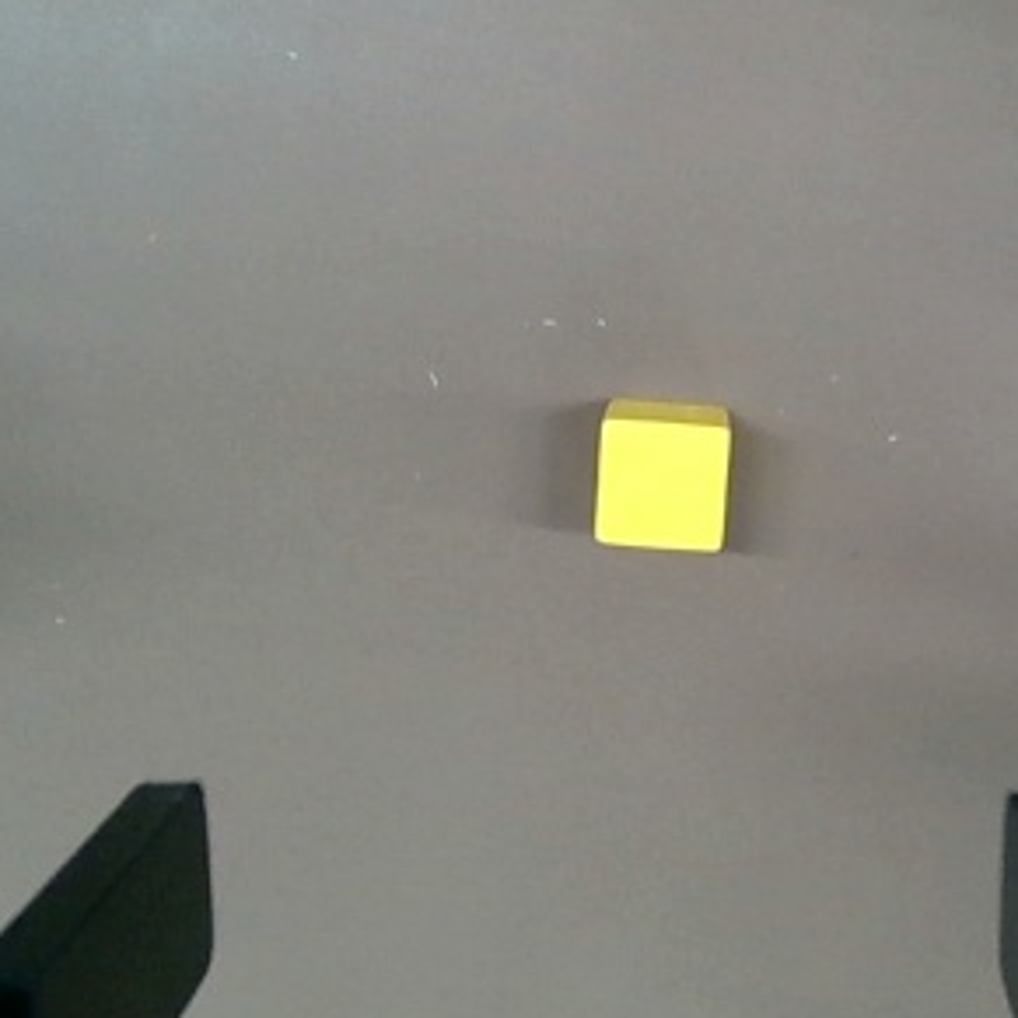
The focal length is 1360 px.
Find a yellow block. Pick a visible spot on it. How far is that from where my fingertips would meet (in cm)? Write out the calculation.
Where the fingertips would meet: pixel (619, 827), depth: about 16.4 cm
Yellow block: pixel (666, 453), depth: about 51.6 cm
Forward = object depth - fingertip depth = 51.6 - 16.4 = 35.2 cm
Right of the fingertips: about -0.5 cm
Down from the fingertips: about -1.5 cm
Total distance = sqrt(forward^2 + right^2 + down^2) = sqrt(35.2^2 + (-0.5)^2 + (-1.5)^2) = 35.2 cm
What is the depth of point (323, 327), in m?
0.565
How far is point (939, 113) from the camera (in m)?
0.553
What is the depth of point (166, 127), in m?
0.554
